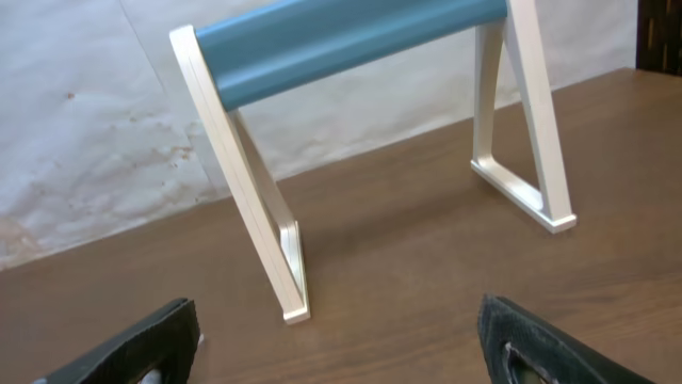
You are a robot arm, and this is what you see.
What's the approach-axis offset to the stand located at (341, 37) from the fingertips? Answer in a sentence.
The approach-axis offset between the TCP and the stand located at (341, 37) is 25.1 cm.
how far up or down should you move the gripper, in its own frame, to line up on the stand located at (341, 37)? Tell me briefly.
Move the gripper 5.0 cm up.
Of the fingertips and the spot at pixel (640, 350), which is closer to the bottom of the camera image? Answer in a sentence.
The spot at pixel (640, 350) is nearer the bottom of the camera image than the fingertips.
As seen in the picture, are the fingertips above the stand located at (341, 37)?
No.
